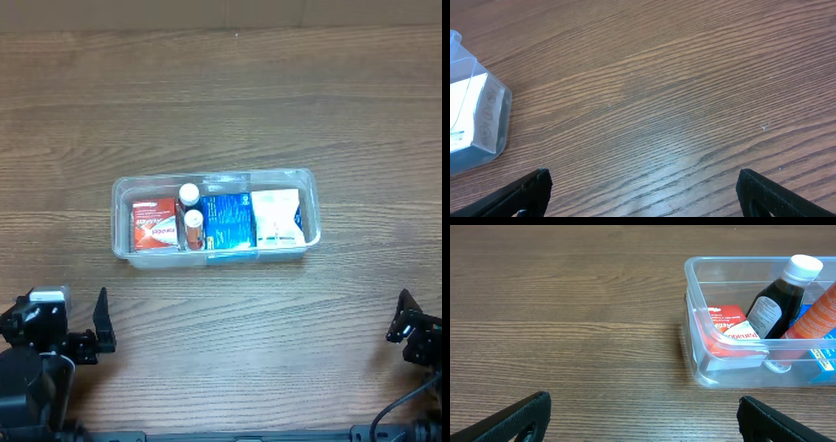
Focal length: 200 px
Measured from the fingertips, the dark bottle located at (776, 301) is 21.5 centimeters away.
Getting the fingertips onto the orange bottle located at (818, 315) requires moving 16.8 centimeters to the right, 0.6 centimeters up and 10.5 centimeters forward.
Relative to the end effector, the red box located at (729, 329) falls on the right.
The axial distance from the jaws to the red box located at (729, 329) is 15.6 centimeters.
